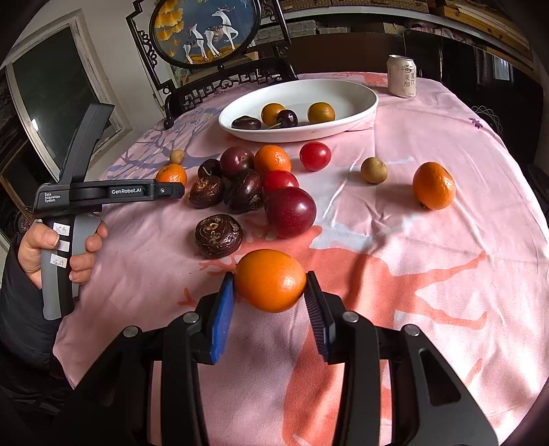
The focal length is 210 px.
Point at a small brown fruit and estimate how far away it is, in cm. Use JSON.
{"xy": [374, 170], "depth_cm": 16.9}
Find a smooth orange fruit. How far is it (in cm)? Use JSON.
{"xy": [270, 280], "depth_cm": 10.4}
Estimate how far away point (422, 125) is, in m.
0.23
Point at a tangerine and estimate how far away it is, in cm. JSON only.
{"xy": [434, 185], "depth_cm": 12.6}
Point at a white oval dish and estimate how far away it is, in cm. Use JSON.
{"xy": [357, 103], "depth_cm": 28.8}
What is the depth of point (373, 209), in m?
0.16
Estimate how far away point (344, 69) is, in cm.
86.9
